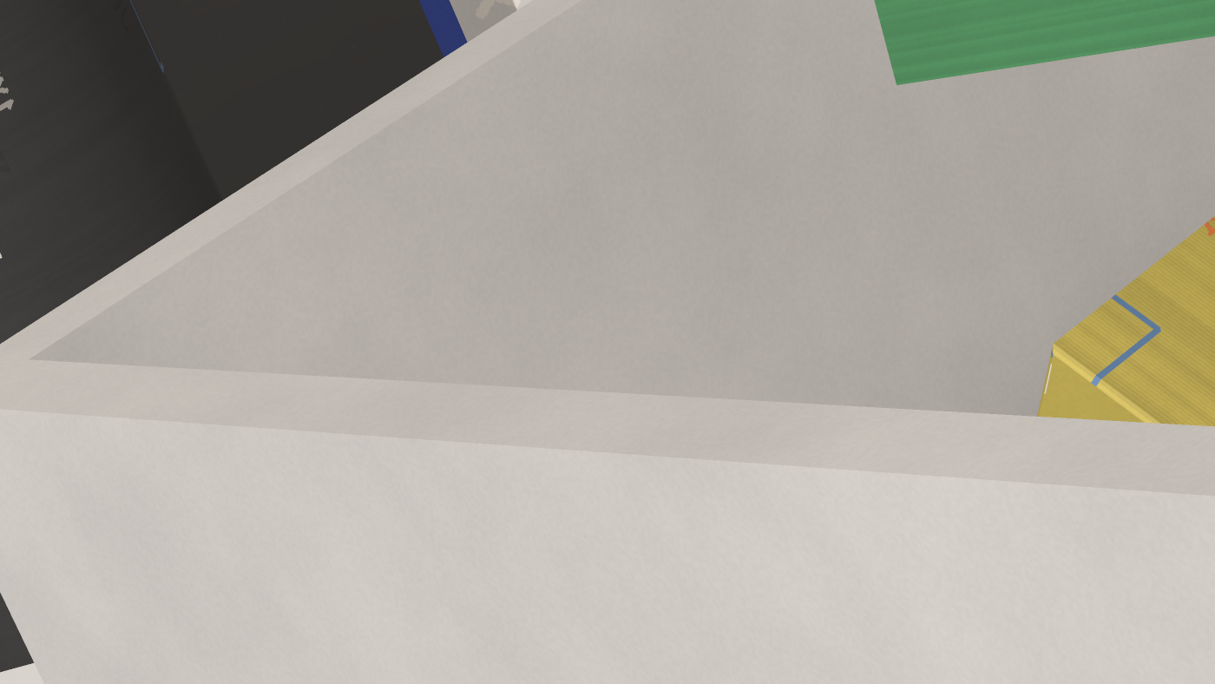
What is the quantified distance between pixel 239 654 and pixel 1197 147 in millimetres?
239

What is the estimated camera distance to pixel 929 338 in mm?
850

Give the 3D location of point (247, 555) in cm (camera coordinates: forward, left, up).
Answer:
(69.9, 4.8, -2.9)

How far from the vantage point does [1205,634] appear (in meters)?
0.552

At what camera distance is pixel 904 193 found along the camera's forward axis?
846 millimetres

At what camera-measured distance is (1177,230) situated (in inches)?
34.78

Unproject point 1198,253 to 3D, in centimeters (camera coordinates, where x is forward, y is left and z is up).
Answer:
(67.0, -7.6, 1.1)

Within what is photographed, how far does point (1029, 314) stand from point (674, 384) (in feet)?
0.246

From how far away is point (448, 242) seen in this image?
31.16 inches

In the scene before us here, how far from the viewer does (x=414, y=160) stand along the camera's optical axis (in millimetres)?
787

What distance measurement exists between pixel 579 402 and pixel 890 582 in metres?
0.064

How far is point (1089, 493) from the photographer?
55.4cm

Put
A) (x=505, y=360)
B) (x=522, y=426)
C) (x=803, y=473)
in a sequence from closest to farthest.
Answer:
(x=803, y=473) → (x=522, y=426) → (x=505, y=360)

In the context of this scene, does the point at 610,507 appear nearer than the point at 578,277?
Yes

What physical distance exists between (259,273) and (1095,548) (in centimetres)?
23.8

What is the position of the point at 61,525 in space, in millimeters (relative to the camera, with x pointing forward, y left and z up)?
(735, 77, -26)

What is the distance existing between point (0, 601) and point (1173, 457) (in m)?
0.358

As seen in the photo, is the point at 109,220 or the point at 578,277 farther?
the point at 109,220

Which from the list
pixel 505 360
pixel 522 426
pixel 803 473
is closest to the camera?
pixel 803 473

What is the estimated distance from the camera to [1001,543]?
1.873 ft

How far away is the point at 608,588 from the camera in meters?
0.636

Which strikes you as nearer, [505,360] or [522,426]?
[522,426]

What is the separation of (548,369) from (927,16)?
0.118 meters
